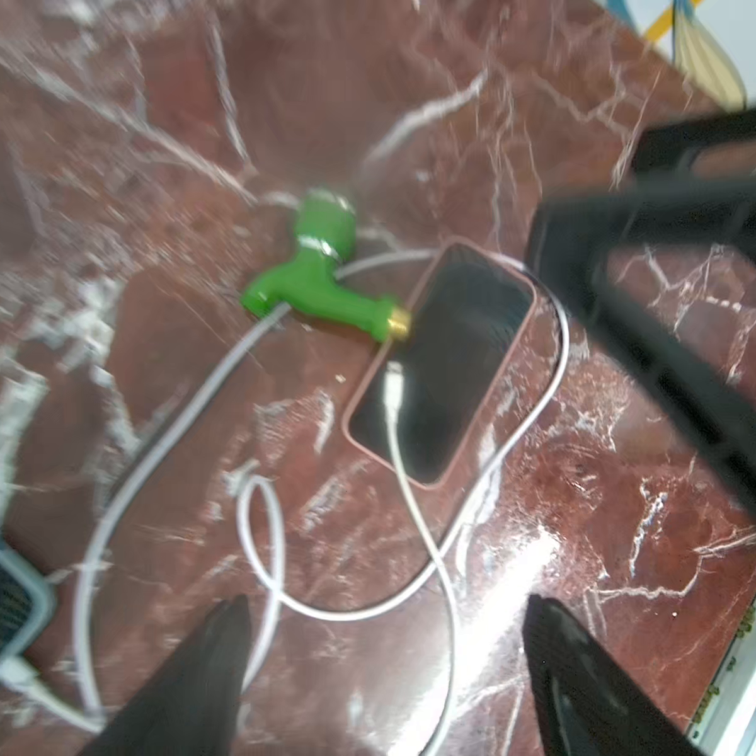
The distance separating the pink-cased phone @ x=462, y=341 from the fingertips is 0.207 m.
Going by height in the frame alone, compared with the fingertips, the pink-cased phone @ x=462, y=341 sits higher.
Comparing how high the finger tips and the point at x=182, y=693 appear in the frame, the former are higher.
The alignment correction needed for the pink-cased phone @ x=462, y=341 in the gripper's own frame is 0.052 m right and 0.020 m down.
